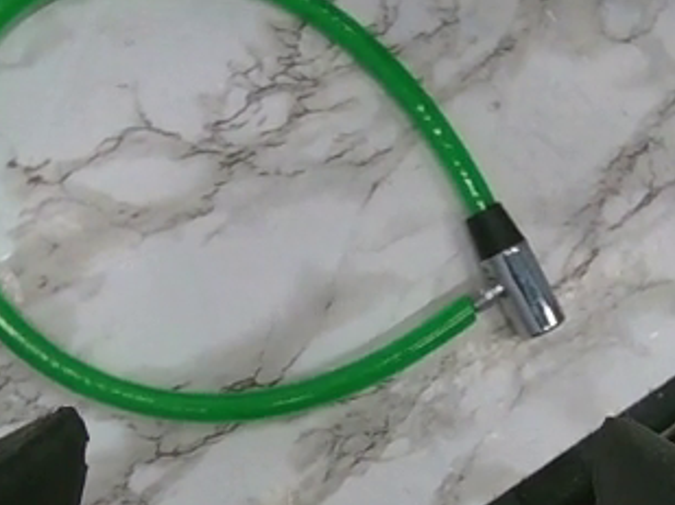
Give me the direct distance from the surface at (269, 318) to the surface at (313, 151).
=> My estimate is 7.1 centimetres.
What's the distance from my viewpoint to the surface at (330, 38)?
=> The surface at (330, 38) sits about 36.5 centimetres away.
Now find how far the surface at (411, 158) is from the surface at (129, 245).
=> I get 12.3 centimetres.
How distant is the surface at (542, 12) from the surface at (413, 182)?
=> That's roughly 10.0 centimetres.
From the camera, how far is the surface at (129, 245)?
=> Depth: 34.4 centimetres.
